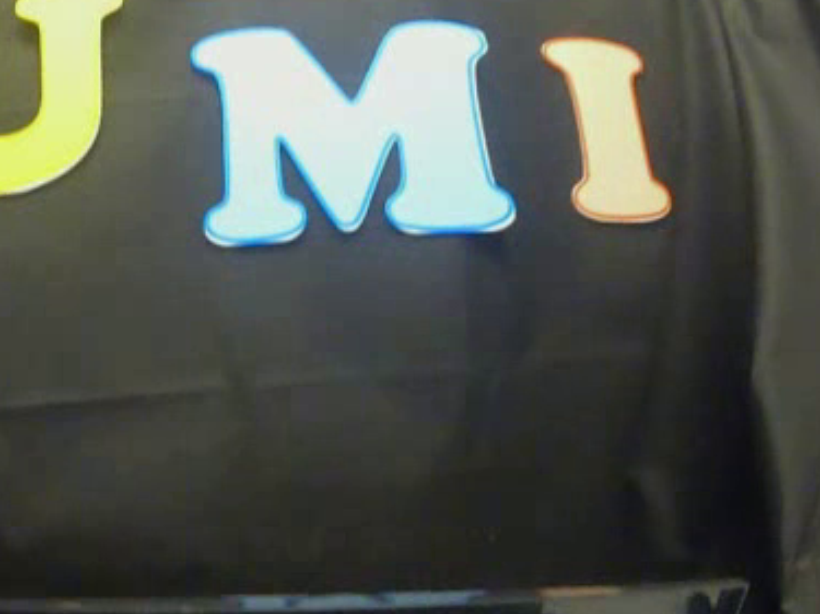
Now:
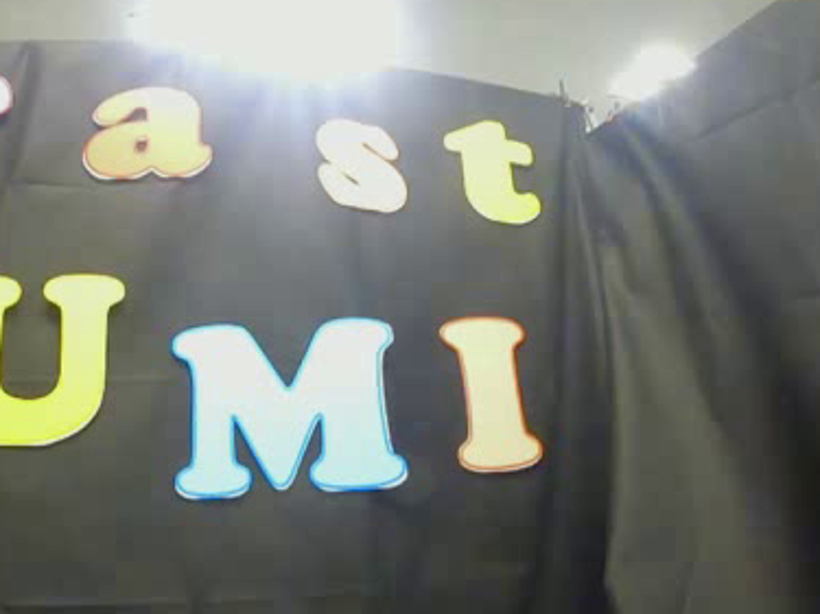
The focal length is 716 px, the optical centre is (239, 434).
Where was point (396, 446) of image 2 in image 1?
[498, 178]
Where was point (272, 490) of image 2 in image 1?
[335, 232]
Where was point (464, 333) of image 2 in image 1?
[571, 54]
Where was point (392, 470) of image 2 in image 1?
[494, 208]
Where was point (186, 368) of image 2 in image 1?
[212, 81]
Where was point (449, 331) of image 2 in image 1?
[553, 49]
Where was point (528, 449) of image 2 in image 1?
[655, 199]
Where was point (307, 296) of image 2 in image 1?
[368, 1]
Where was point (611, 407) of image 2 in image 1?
[749, 164]
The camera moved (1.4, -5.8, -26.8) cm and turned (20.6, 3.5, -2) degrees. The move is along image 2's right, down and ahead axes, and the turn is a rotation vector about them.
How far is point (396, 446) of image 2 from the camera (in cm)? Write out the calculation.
Same point in image 1: (498, 178)
Lens distortion: too large to triangulate
Depth by eye ~ 115.0 cm
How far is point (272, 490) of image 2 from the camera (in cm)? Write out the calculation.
Same point in image 1: (335, 232)
Lens distortion: too large to triangulate
Depth by eye ~ 110.9 cm
